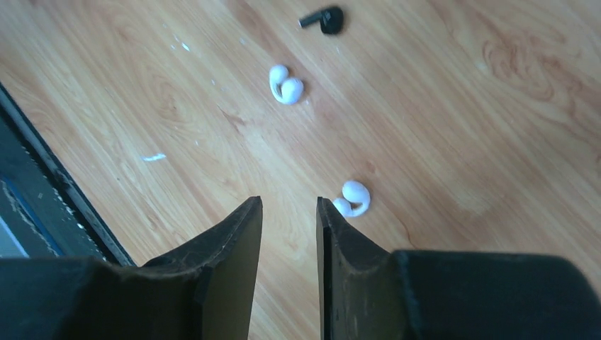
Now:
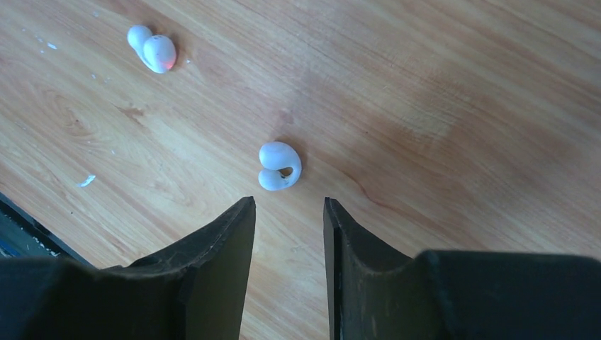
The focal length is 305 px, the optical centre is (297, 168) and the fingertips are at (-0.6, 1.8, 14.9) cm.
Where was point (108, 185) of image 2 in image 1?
[174, 167]
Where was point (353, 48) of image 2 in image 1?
[439, 140]
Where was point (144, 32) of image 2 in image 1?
[285, 72]
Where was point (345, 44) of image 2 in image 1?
[434, 136]
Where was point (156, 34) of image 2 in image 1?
[292, 76]
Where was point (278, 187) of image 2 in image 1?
[345, 214]
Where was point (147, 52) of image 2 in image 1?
[286, 88]
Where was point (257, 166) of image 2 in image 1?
[330, 193]
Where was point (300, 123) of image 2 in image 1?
[379, 174]
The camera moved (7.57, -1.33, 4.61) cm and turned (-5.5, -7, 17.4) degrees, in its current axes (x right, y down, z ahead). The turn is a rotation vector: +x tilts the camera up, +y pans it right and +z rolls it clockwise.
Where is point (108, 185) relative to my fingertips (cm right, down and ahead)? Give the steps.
Same point in image 1: (174, 167)
Lens distortion: small
Corrected for the turn = (174, 167) rotated by (5.5, 7, -17.4) degrees = (216, 169)
Shift in x = 216 - 108 = 108 px
Pixels from centre = 216 - 297 = -81 px
Depth = (focal length * move right - pixels from centre * move ahead) / shift = (305 * 7.57 - (-81) * 4.61) / 108 = (2308.85 - (-373.41)) / 108 = 2682.26 / 108 = 24.8 cm
Right of the camera ≈ -15.6 cm
Down from the camera ≈ 1.5 cm
From the fingertips = (right, down, depth) - fingertips = (-15.6, 1.5, 24.8) - (-0.6, 1.8, 14.9) = (-15.0, -0.3, 9.9) cm
Between the fingers? no
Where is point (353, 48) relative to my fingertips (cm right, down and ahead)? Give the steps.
Same point in image 1: (439, 140)
Lens distortion: small
Corrected for the turn = (439, 140) rotated by (5.5, 7, -17.4) degrees = (469, 57)
Shift in x = 469 - 353 = 116 px
Pixels from centre = 469 - 297 = 172 px
Depth = (focal length * move right - pixels from centre * move ahead) / shift = (305 * 7.57 - 172 * 4.61) / 116 = (2308.85 - 792.92) / 116 = 1515.93 / 116 = 13.1 cm
Right of the camera = (x - centre x) * depth / focal length = (353 - 297) * 13.1 / 305 = 2.4 cm
Down from the camera = (y - centre y) * depth / focal length = (48 - 168) * 13.1 / 305 = -5.2 cm
From the fingertips = (right, down, depth) - fingertips = (2.4, -5.2, 13.1) - (-0.6, 1.8, 14.9) = (3.0, -7.0, -1.8) cm
Between the fingers? no
